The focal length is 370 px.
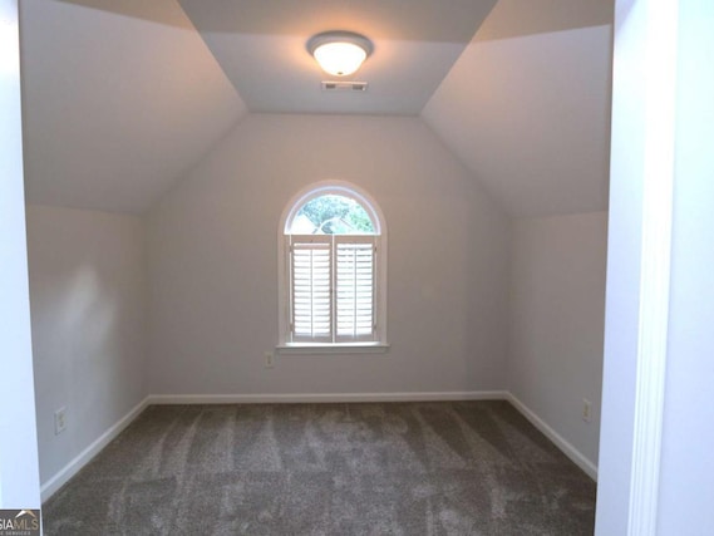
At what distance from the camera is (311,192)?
3.25 meters

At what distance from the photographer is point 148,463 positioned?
7.75 ft

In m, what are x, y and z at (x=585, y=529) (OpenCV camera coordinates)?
(1.12, 1.29, 1.81)

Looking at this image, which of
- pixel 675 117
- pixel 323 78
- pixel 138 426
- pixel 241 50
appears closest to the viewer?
pixel 675 117

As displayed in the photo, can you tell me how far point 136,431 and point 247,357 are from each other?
94 cm

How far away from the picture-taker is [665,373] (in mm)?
744

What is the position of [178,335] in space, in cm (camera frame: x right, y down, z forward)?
(-153, 58, 321)

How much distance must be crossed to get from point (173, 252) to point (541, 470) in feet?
10.4

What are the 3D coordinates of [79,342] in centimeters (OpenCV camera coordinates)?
(-174, 47, 235)

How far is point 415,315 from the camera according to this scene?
3.29 m

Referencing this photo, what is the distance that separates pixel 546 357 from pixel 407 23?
7.88 feet

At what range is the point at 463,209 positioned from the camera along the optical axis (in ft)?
10.7

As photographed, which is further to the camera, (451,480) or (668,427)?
(451,480)

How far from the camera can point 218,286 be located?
126 inches

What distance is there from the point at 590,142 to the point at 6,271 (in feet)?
7.46

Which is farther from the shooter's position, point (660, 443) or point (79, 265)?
point (79, 265)

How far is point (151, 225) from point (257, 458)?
6.77 ft

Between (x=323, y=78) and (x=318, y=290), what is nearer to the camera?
(x=323, y=78)

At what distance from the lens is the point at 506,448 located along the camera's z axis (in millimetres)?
2537

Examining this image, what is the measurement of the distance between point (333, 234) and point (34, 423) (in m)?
2.63

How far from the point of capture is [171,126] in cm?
239

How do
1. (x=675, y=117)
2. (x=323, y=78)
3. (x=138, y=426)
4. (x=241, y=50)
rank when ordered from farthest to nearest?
(x=138, y=426)
(x=323, y=78)
(x=241, y=50)
(x=675, y=117)

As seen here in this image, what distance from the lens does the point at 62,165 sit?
1.93 meters
